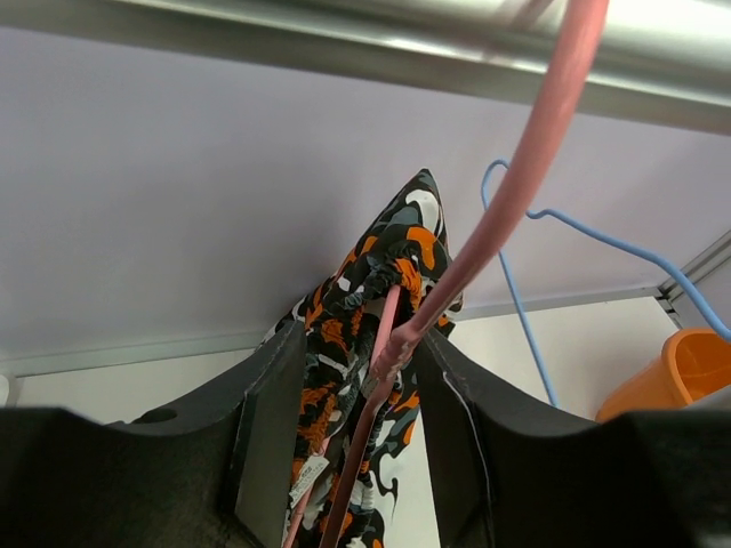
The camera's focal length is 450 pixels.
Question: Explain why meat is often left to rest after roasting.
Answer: Resting lets the meat hold on to more of its juices when it is cut.

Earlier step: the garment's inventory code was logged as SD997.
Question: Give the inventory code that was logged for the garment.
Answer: The logged inventory code is SD997.

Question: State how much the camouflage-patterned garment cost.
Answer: I can't tell what the garment cost from the photo.

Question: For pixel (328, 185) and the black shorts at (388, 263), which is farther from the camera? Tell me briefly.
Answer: My answer is pixel (328, 185).

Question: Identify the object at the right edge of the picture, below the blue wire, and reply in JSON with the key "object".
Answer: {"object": "orange container"}

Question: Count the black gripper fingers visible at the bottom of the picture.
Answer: There are two black gripper fingers.

